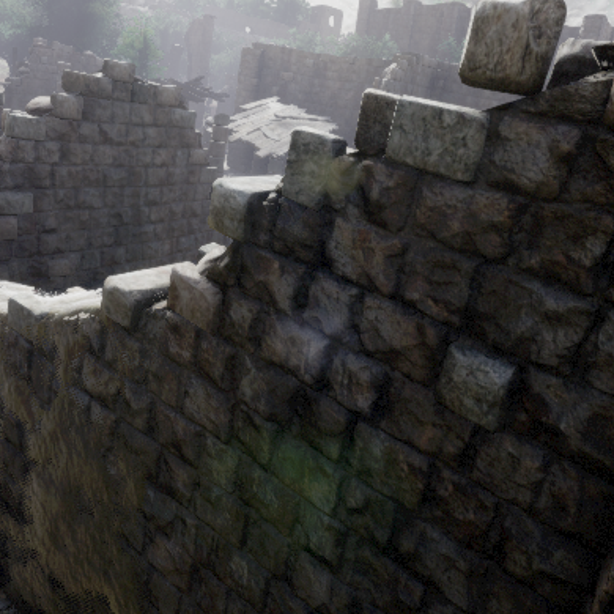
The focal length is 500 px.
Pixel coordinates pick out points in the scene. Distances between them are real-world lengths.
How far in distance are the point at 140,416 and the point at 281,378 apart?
169 cm

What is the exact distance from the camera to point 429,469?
3.13 metres

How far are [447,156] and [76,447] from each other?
15.2 ft

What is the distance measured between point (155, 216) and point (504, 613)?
9.74 m

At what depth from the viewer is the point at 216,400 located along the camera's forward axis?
4.10 m

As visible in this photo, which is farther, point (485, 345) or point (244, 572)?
point (244, 572)

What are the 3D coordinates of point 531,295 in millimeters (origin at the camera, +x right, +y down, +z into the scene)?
(1139, -68, 2525)

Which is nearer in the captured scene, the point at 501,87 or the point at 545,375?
the point at 501,87

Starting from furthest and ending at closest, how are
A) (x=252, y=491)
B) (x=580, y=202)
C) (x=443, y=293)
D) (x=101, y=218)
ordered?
(x=101, y=218)
(x=252, y=491)
(x=443, y=293)
(x=580, y=202)

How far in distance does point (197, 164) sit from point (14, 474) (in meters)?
7.41

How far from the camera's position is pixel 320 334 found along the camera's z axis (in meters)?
3.36

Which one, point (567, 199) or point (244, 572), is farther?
point (244, 572)

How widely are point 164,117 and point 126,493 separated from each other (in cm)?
772

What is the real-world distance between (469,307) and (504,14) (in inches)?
58.0

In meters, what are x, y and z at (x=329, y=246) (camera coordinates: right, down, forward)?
(0.15, -0.39, 3.15)

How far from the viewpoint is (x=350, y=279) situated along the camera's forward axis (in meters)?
3.12

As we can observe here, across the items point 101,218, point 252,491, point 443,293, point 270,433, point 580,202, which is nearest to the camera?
point 580,202

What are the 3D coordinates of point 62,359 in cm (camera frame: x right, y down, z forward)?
(-240, 49, 515)

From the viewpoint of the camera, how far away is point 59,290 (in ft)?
31.4

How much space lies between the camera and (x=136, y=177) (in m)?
10.1

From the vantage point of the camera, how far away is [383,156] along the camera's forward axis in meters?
2.79

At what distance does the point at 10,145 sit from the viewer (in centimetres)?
803

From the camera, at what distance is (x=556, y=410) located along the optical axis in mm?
2606
